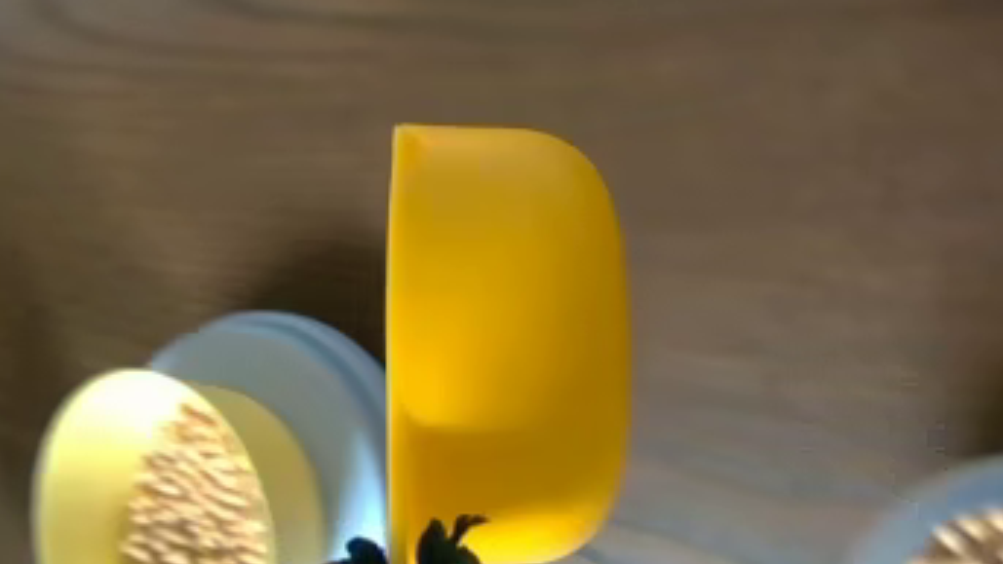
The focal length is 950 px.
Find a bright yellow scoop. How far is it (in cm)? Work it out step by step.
Position in the image: (507, 264)
Endpoints: (387, 346), (627, 346)
Size in the image = 627 − 387 = 240 px
Physical size ≈ 3.0 cm
Depth = focal length × physical size ÷ size in the image = 950 × 3.0 ÷ 240 = 11.9 cm
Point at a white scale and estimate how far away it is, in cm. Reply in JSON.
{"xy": [279, 357], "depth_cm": 36.0}
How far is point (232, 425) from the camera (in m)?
0.315
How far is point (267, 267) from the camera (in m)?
0.414
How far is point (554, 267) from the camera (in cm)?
11.4
